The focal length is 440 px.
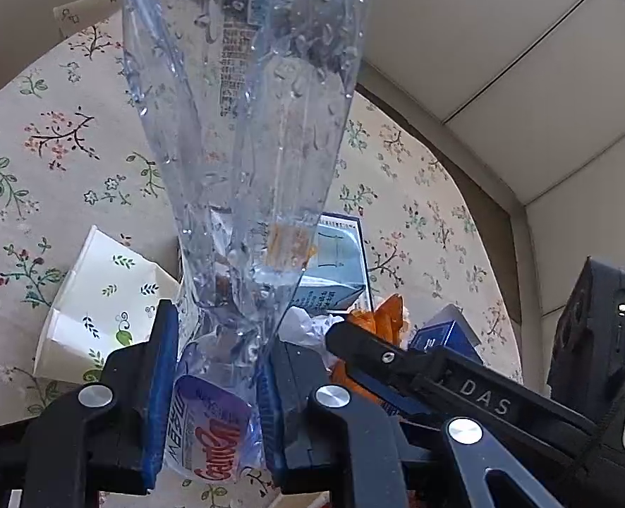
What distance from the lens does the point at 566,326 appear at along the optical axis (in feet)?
0.58

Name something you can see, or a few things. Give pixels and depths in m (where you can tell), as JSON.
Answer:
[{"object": "white floral paper cup", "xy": [105, 303], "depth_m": 0.196}, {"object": "crumpled clear plastic bottle", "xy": [245, 113]}]

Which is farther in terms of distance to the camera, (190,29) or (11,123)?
(11,123)

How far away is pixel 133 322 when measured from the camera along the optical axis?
0.21 m

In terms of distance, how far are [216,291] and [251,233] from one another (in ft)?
0.05

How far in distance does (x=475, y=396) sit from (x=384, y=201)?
0.28 metres

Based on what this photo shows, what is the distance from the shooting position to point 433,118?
108.1 cm

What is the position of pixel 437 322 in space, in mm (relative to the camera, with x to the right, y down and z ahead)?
(114, 62, 379)

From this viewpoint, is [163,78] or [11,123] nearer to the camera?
[163,78]

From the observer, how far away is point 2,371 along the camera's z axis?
177 mm

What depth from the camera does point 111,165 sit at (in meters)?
0.27

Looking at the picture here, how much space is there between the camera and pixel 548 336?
956 mm

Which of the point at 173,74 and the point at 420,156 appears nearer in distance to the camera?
the point at 173,74

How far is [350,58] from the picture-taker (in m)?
0.07

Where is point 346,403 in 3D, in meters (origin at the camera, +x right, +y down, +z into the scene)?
(0.007, 0.029, 0.081)

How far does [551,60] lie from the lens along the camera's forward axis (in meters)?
0.86

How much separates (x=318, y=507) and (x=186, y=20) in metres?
0.25
